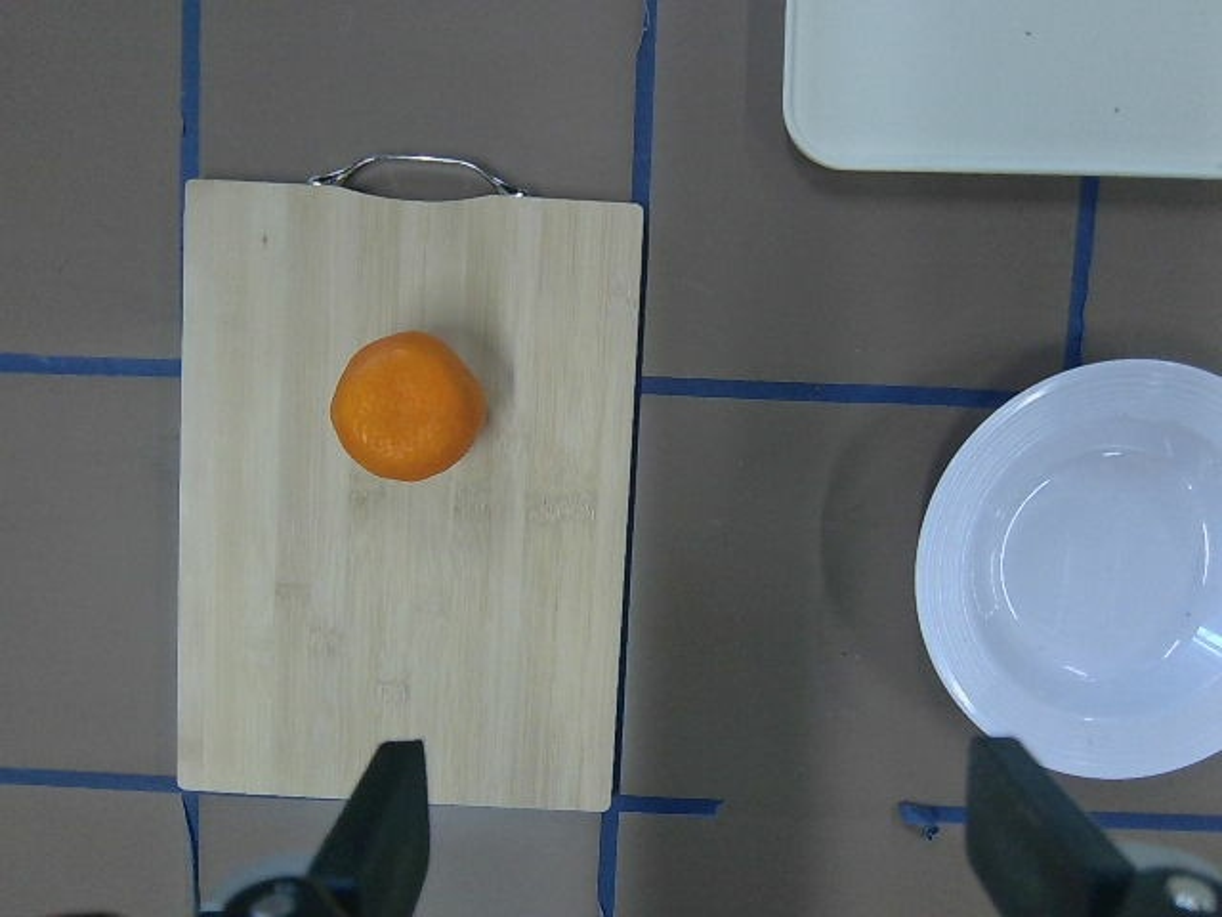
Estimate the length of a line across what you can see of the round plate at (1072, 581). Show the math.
Actual span: about 21.4 cm
Opposite edges: (1069, 371), (1069, 772)
Apparent span = 772 - 371 = 401 px
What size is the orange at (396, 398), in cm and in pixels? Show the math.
Actual span: about 6.9 cm
Opposite edges: (354, 356), (458, 460)
Apparent span = sqrt((458 - 354)^2 + (460 - 356)^2) = 147 px
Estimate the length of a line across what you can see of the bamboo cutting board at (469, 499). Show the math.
Actual span: about 24.4 cm
Opposite edges: (181, 484), (627, 508)
Apparent span = sqrt((627 - 181)^2 + (508 - 484)^2) = 447 px
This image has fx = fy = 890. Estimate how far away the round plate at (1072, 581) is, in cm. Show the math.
Distance = focal length * actual span / apparent span = 890 * 21.4 / 401 = 47.5 cm
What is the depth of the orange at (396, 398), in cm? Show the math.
Distance = focal length * actual span / apparent span = 890 * 6.9 / 147 = 41.8 cm
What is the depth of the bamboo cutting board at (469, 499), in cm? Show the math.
Distance = focal length * actual span / apparent span = 890 * 24.4 / 447 = 48.6 cm
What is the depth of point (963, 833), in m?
0.51
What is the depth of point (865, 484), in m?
0.49
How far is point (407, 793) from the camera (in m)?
0.13
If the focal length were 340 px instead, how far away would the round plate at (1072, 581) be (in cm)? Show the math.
Distance = focal length * actual span / apparent span = 340 * 21.4 / 401 = 18.1 cm
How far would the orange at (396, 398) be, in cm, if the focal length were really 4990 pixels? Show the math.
Distance = focal length * actual span / apparent span = 4990 * 6.9 / 147 = 234.2 cm
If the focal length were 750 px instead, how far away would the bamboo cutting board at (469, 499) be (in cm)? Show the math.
Distance = focal length * actual span / apparent span = 750 * 24.4 / 447 = 40.9 cm
